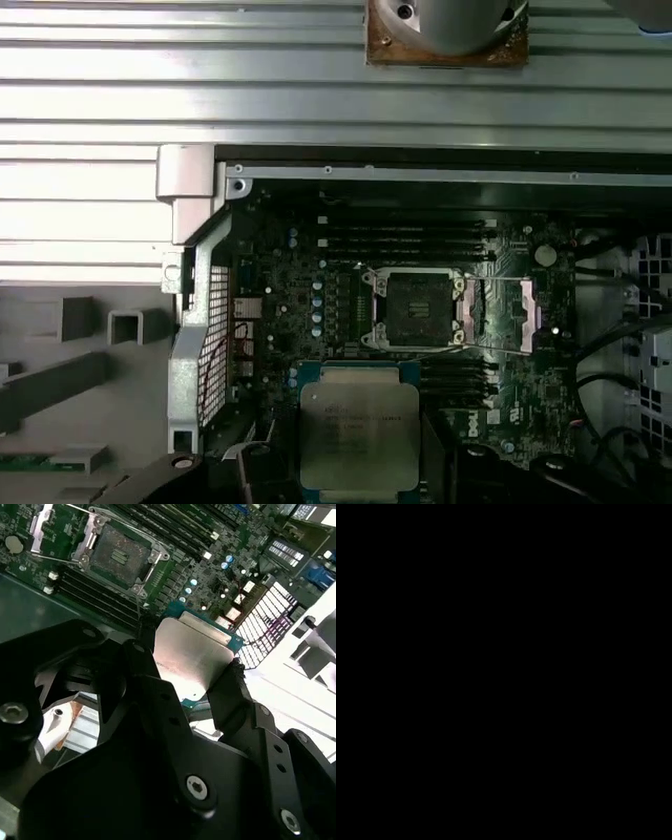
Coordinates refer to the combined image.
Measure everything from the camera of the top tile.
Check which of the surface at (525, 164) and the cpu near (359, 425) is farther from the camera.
I think the surface at (525, 164).

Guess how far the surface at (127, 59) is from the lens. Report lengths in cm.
Around 41.0 cm.

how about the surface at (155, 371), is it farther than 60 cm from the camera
No.

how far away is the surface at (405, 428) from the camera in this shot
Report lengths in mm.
148 mm from the camera.

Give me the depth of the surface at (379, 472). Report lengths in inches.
About 5.8 in from the camera.

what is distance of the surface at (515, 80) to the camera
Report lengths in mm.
Approximately 409 mm.

